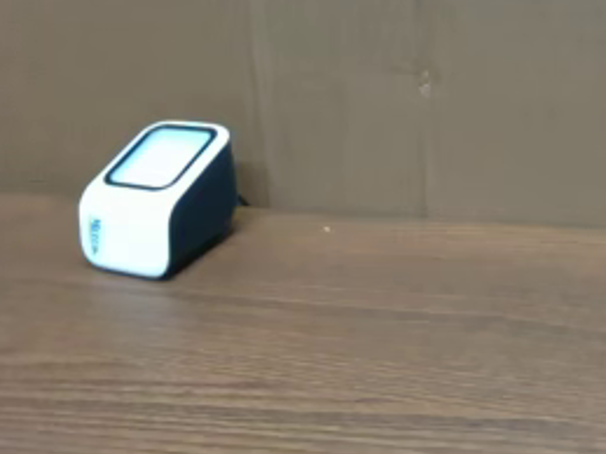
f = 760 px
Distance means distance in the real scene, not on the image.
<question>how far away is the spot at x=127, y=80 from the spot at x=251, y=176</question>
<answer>That's roughly 148 millimeters.</answer>
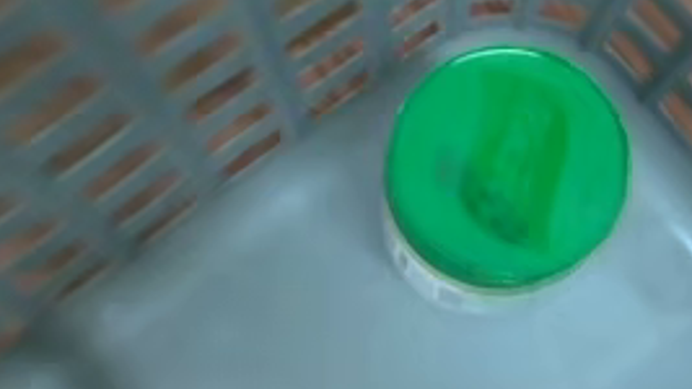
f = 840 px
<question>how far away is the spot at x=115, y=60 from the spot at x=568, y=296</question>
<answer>That's roughly 181 millimeters.</answer>
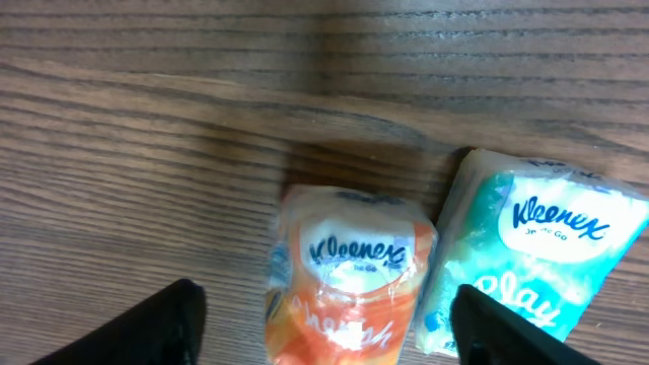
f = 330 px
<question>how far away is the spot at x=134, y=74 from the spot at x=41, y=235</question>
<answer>That's roughly 94 millimeters.</answer>
